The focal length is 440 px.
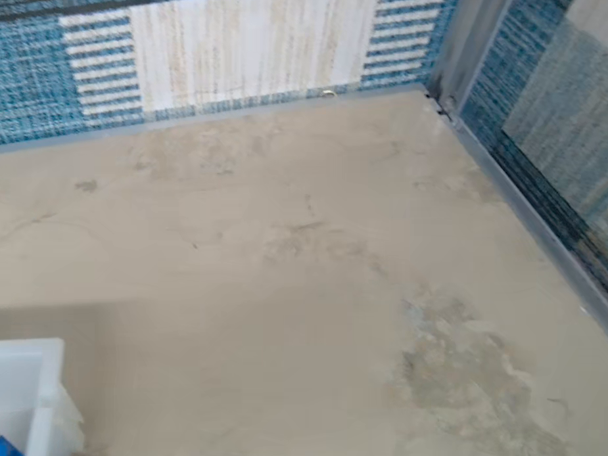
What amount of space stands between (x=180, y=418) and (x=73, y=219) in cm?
20.2

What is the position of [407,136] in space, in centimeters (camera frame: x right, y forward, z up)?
(9.5, 50.3, 8.5)

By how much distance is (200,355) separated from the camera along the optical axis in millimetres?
314

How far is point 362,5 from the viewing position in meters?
0.506

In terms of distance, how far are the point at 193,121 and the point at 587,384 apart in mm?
399

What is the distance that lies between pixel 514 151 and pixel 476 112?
6.8 cm

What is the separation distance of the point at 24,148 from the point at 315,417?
0.387m

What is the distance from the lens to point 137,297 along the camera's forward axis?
1.099 ft

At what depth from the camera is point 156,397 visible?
0.947 ft

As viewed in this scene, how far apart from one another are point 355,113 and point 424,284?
20.7 centimetres

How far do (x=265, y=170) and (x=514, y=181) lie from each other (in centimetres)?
26.2

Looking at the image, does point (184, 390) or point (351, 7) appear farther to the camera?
point (351, 7)

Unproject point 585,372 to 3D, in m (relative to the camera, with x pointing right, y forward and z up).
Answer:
(0.180, 0.364, -0.093)

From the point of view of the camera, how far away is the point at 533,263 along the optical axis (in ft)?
1.372

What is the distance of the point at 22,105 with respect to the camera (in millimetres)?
433

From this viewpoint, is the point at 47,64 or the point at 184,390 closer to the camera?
the point at 184,390

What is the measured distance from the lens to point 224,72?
49.9cm

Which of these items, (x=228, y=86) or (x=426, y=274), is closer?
(x=426, y=274)

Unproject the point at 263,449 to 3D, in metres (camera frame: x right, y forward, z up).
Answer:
(-0.027, 0.283, -0.133)

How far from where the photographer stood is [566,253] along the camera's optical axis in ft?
1.609

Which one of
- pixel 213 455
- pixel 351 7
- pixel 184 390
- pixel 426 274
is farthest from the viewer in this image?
pixel 351 7

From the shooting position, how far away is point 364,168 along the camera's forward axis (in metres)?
0.465

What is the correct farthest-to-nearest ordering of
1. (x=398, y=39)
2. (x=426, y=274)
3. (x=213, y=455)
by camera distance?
1. (x=398, y=39)
2. (x=426, y=274)
3. (x=213, y=455)
